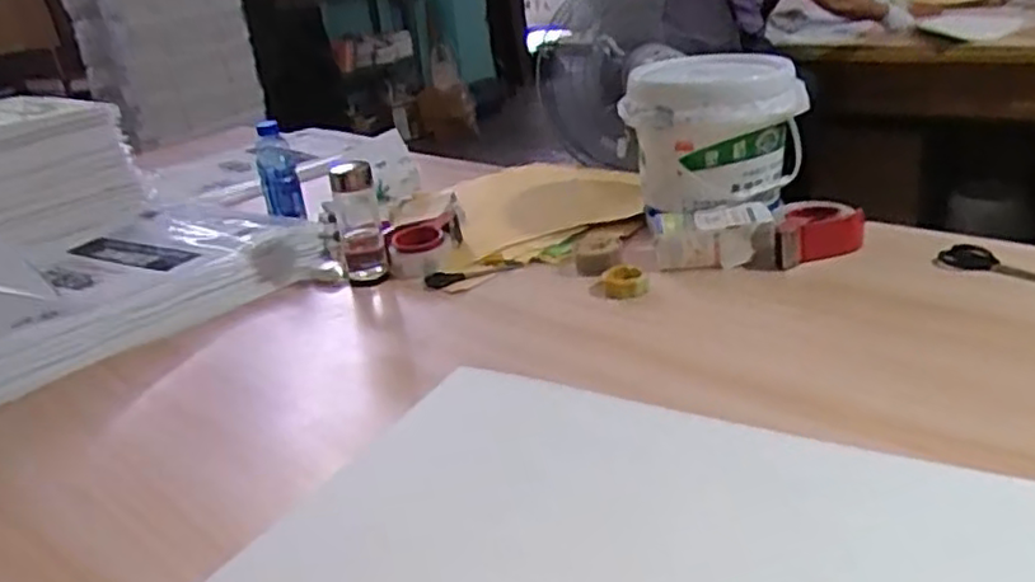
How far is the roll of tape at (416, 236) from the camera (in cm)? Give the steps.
Endpoints: (390, 246), (443, 233)
Physical size ≈ 9.1 cm
Apparent size = √((443 − 390)² + (246 − 233)²) = 55 px
Focal length ≈ 820 px
Distance from the camera = focal length × physical size / apparent size = 820 × 9.1 / 55 = 135.7 cm
